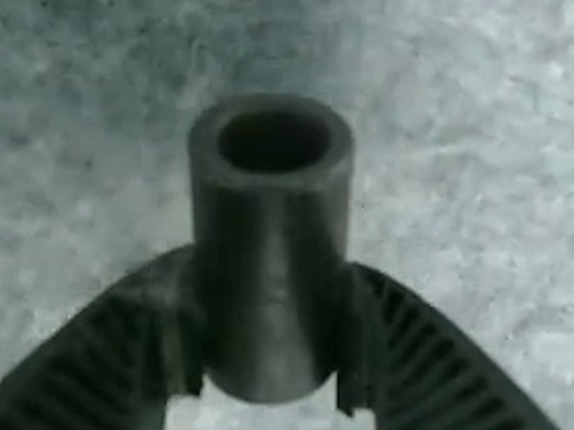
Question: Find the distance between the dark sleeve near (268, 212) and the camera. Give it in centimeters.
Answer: 9.9 cm

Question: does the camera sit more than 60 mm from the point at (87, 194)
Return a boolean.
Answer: True

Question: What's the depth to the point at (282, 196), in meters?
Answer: 0.098 m

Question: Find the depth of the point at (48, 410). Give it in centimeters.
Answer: 9.6 cm

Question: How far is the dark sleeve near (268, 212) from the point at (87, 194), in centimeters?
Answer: 5.6 cm

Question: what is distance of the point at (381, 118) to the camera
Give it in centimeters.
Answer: 15.0 cm

